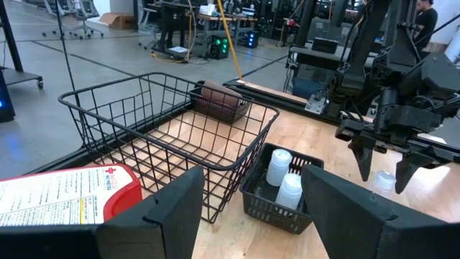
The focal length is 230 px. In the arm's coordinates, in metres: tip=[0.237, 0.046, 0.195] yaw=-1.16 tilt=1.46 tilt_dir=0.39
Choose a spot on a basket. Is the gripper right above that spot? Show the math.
Basket: at (290, 219)
Where the gripper would land: below the picture
Offset right in the picture: about 0.102 m
Offset up in the picture: about 0.143 m
Picture right, in the arm's axes = (cos(yaw), sin(yaw)) = (cos(-1.16), sin(-1.16)) = (0.399, -0.917)
Picture up, in the arm's axes = (-sin(yaw), cos(yaw)) = (0.917, 0.399)
Move = offset right * picture right + offset up * picture up = 0.102 * (0.399, -0.917) + 0.143 * (0.917, 0.399) = (0.172, -0.036) m
New position = tip + move = (0.237, 0.046) + (0.172, -0.036) = (0.409, 0.010) m
Distance to move = sqrt(0.172^2 + (-0.036)^2) = 0.176 m
Lined up (within 0.02 m)? 0.176 >= 0.02, so no
